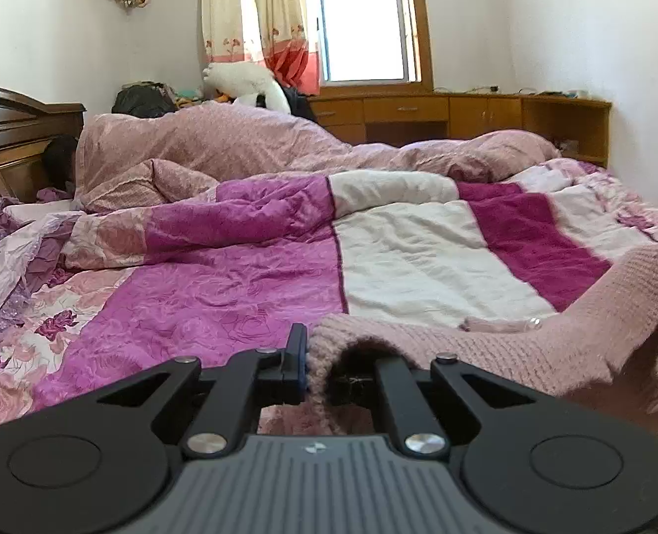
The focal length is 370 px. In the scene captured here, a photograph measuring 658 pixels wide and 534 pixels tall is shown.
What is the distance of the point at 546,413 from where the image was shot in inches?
2.54

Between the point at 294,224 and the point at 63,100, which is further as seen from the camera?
the point at 63,100

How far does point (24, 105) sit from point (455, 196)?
1729mm

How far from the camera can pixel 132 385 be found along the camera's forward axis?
8.1cm

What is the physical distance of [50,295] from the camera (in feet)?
1.901

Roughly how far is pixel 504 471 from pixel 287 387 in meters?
0.062

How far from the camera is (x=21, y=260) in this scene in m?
0.578

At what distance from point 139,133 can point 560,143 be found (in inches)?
98.06

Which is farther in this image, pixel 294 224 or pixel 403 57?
pixel 403 57

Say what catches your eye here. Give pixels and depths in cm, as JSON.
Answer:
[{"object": "striped magenta-and-white quilt", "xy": [228, 293], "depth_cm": 58.1}]

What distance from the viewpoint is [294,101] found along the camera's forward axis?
2.195 meters

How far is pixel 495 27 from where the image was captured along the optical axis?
8.022 ft

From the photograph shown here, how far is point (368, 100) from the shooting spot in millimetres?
2297

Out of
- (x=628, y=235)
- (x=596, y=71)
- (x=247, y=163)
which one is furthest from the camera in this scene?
(x=596, y=71)

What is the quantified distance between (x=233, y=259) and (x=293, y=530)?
0.653 meters

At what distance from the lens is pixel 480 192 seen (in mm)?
748

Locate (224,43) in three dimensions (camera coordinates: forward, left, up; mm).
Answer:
(2259, 756, 1617)

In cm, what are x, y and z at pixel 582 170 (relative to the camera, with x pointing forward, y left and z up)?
(91.8, -78.5, 28.2)
